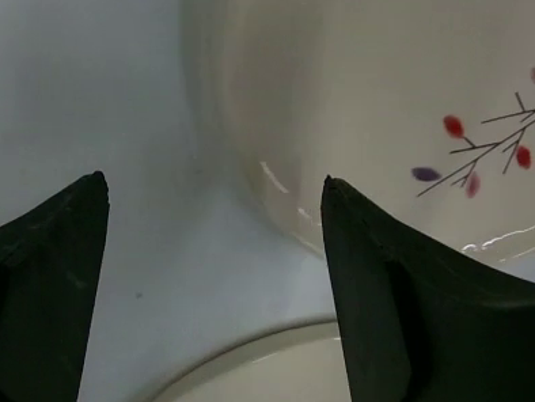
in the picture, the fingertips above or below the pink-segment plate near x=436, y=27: Below
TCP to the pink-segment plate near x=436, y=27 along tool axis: 0.056 m
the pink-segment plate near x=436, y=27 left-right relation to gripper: Right
